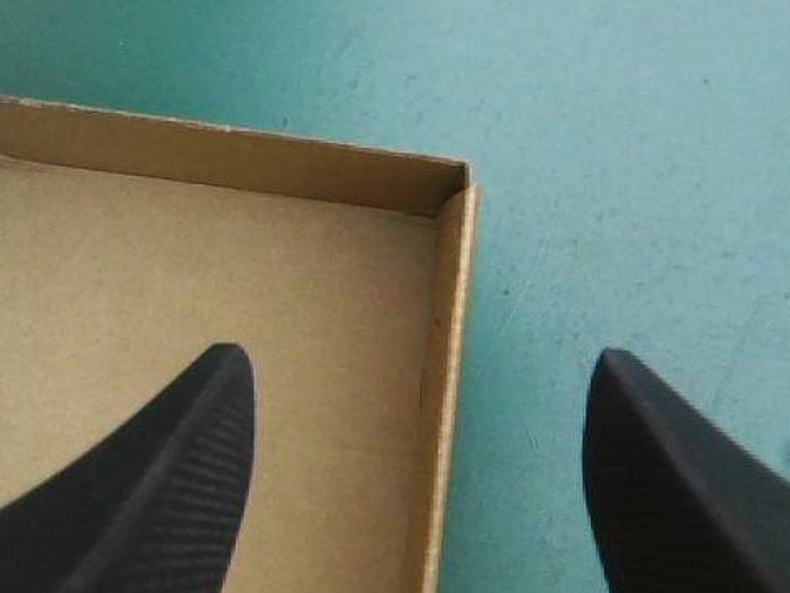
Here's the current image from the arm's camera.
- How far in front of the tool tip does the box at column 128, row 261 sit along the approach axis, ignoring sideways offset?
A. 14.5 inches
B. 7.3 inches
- B. 7.3 inches
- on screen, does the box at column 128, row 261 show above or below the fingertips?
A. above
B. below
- A. above
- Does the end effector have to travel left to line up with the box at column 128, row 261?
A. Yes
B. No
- A. Yes
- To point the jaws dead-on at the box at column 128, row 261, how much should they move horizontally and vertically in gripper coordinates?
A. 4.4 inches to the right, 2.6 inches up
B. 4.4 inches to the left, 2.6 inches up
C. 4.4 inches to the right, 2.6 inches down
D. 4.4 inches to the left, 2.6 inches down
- D. 4.4 inches to the left, 2.6 inches down
